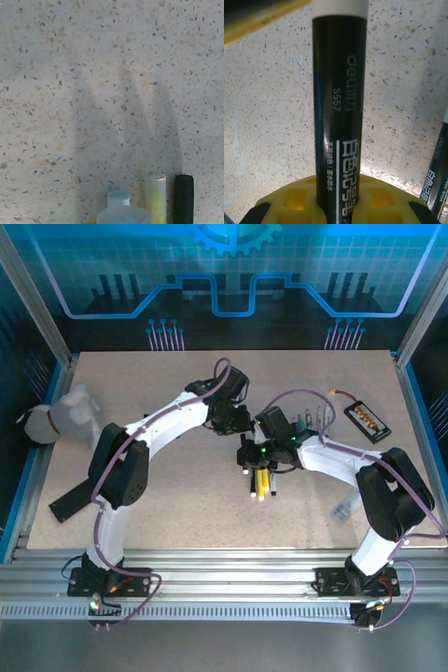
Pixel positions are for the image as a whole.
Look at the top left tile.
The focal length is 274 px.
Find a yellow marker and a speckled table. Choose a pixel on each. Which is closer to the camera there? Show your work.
Yellow marker: at (155, 198), depth: about 19.1 cm
Speckled table: at (0, 112), depth: about 15.5 cm
Compare the depths: 15.5 < 19.1
Closer to the camera: speckled table
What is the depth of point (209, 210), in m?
0.229
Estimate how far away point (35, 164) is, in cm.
16.8
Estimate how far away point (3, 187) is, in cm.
16.3
